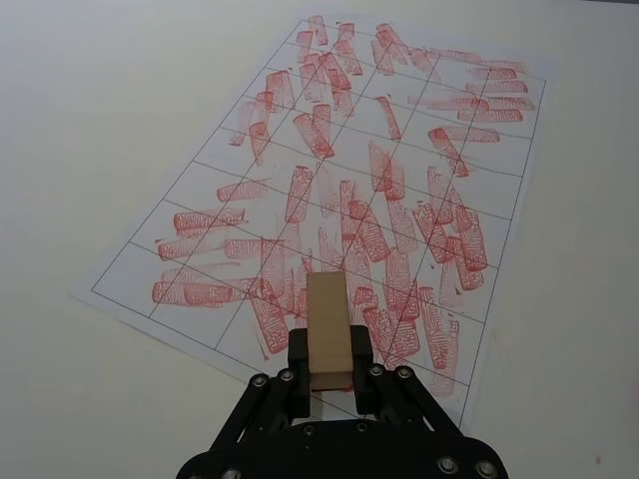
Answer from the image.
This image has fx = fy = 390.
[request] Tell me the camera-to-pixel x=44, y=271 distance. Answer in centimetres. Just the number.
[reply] 22.5
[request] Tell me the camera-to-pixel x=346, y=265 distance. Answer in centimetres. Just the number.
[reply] 21.9
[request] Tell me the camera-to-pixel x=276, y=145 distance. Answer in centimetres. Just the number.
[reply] 26.1
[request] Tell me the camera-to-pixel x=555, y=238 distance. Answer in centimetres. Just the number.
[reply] 22.5
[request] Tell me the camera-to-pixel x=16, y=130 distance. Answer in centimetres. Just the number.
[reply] 27.8
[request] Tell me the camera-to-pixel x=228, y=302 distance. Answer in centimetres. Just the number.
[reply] 21.1
